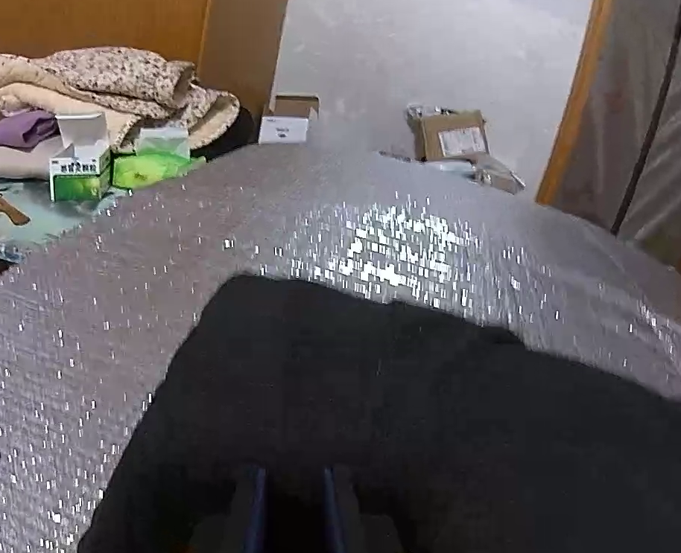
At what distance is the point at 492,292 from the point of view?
0.32 m

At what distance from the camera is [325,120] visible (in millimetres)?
1518

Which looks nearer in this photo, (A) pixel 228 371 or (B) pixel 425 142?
(A) pixel 228 371

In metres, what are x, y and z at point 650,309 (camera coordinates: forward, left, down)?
(0.396, -0.323, 0.019)

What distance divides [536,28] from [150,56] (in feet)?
3.83

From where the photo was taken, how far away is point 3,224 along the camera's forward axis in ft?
1.74

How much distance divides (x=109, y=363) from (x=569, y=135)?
5.060 ft

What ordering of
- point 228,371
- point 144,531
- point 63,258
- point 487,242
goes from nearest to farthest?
point 144,531, point 228,371, point 63,258, point 487,242

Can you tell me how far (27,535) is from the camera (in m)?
0.10

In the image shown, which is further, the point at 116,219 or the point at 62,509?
the point at 116,219

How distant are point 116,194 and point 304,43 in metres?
1.02

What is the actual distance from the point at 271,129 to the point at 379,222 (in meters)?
1.16

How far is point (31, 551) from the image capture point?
0.318ft

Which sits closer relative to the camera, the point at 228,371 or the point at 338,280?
the point at 228,371

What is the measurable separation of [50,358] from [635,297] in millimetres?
501

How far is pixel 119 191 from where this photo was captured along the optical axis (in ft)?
2.25

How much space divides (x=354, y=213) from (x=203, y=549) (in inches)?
13.19

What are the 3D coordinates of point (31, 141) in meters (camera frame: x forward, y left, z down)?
(0.646, 0.523, -0.263)

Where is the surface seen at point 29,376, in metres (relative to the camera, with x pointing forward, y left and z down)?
(0.161, 0.133, 0.038)

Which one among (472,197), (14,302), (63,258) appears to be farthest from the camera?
(472,197)

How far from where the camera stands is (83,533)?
109 mm

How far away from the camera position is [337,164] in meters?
0.55

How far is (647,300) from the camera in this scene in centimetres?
41.9
